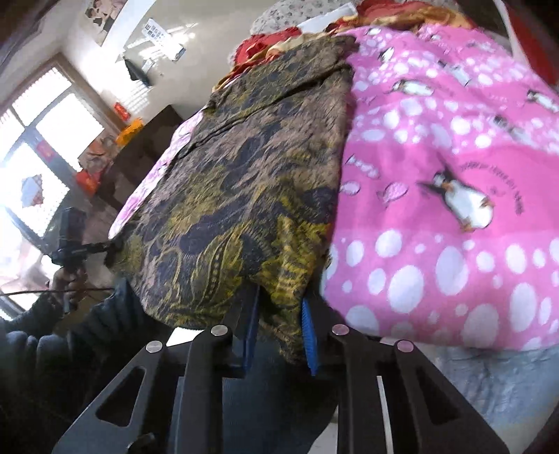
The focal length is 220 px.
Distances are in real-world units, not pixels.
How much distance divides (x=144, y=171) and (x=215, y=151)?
168.5 centimetres

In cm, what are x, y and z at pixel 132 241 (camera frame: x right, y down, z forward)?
(-24.4, 1.1, 29.4)

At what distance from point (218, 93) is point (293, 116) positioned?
416 mm

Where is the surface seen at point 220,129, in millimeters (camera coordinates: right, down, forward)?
(-108, -191, 347)

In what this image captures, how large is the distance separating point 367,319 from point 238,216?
97 millimetres

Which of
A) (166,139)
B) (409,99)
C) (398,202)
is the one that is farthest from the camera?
(166,139)

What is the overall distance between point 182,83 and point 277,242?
196.7 centimetres

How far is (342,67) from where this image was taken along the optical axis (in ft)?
0.69

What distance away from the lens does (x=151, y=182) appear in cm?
47.5

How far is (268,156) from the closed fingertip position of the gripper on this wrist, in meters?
0.11

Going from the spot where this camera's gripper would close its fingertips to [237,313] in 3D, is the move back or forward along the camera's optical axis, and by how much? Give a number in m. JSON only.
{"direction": "back", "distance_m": 0.043}

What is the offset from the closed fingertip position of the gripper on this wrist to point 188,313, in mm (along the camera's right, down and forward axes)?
(-66, 19, 4)

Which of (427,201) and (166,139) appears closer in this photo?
(427,201)

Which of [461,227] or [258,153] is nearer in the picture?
[461,227]

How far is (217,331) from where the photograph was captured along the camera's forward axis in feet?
0.24

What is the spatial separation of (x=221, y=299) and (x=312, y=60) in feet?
1.19

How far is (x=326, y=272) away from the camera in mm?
106

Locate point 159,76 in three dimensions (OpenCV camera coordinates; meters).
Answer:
(-1.064, -1.399, 1.280)

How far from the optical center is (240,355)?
2.58 inches

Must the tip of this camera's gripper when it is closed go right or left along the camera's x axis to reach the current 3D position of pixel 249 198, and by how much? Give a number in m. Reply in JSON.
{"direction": "left", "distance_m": 0.022}

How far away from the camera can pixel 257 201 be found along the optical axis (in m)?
0.13

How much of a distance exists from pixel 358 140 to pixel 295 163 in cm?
5.2

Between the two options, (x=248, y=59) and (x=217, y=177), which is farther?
(x=248, y=59)

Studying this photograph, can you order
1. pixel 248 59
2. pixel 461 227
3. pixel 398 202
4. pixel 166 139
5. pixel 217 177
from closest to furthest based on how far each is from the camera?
pixel 461 227
pixel 398 202
pixel 217 177
pixel 248 59
pixel 166 139

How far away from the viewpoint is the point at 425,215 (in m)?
0.09

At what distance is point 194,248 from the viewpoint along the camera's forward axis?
145 millimetres

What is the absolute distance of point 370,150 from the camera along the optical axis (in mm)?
129
